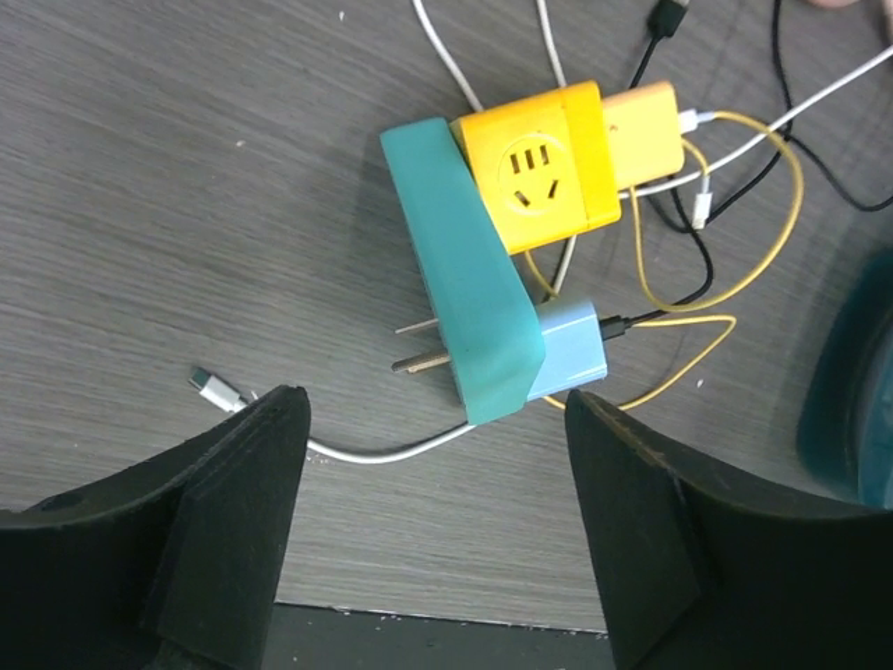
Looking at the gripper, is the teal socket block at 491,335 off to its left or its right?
Right
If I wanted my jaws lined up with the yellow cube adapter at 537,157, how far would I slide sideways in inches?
Right by 1.6 inches
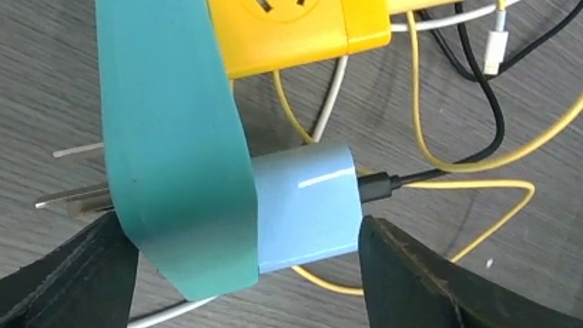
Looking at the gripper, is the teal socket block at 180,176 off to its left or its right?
Left
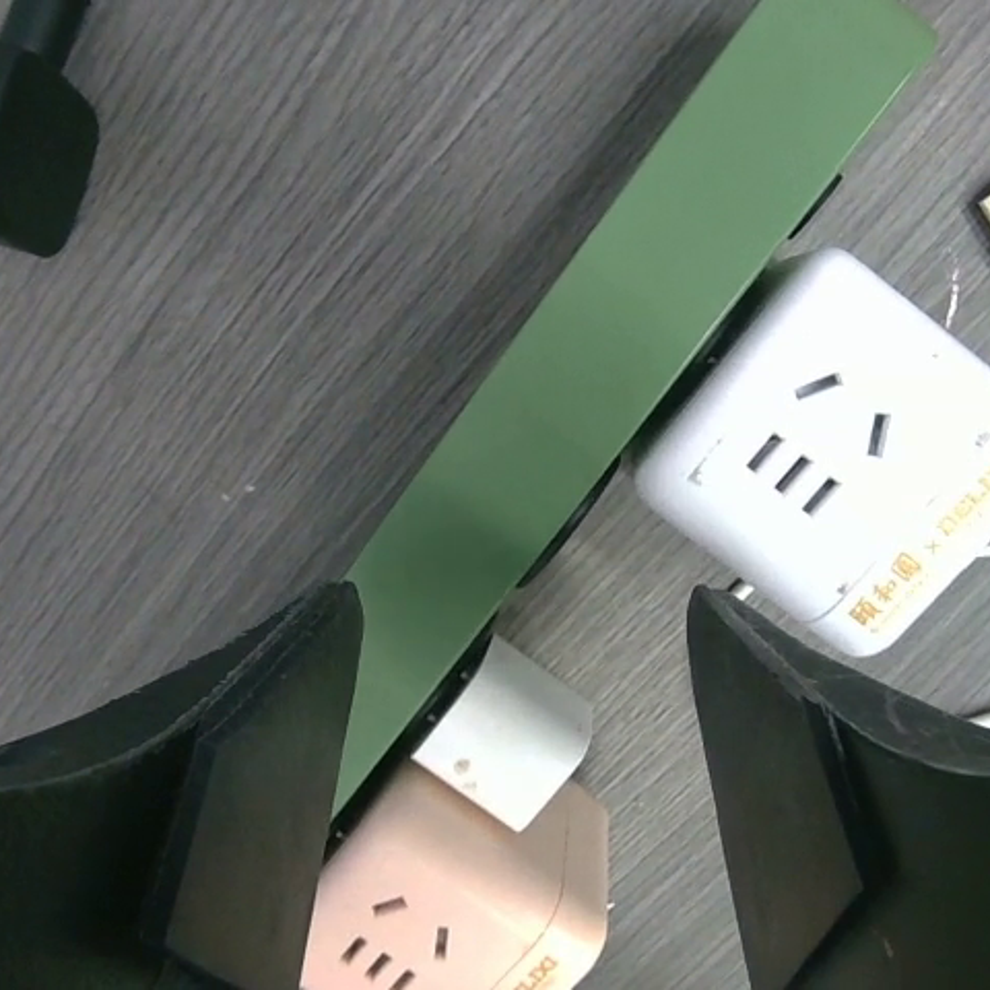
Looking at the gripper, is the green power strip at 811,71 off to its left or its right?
Right
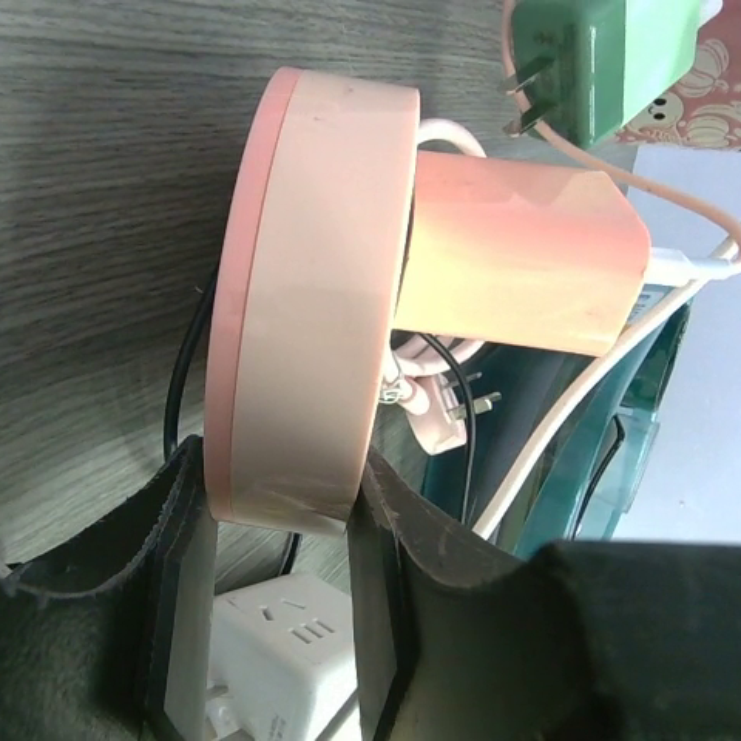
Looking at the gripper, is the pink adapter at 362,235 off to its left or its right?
Right
